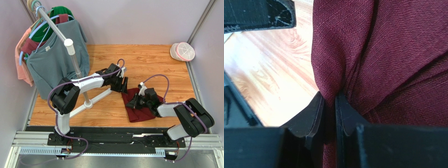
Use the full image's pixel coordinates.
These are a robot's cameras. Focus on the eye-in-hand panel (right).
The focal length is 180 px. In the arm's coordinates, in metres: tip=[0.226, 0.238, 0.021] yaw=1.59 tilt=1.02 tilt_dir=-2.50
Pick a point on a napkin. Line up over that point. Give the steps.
Napkin: at (426, 59)
Where the gripper would land: (339, 93)
Gap right in the image ≈ 0.072 m
Gap up in the image ≈ 0.032 m
Image right, in the arm's axes = (cos(yaw), sin(yaw)) = (cos(1.59), sin(1.59)) = (-0.019, 1.000)
Image up, in the arm's axes = (-sin(yaw), cos(yaw)) = (-1.000, -0.019)
Move = gap right × image right + gap up × image up = 0.072 × (-0.019, 1.000) + 0.032 × (-1.000, -0.019) = (-0.033, 0.071) m
New position = tip + move = (0.226, 0.238) + (-0.033, 0.071) = (0.193, 0.309) m
Length of the move = √((-0.033)² + 0.071²) = 0.078 m
Lined up to begin with (within 0.02 m)? 0.078 ≥ 0.02, so no
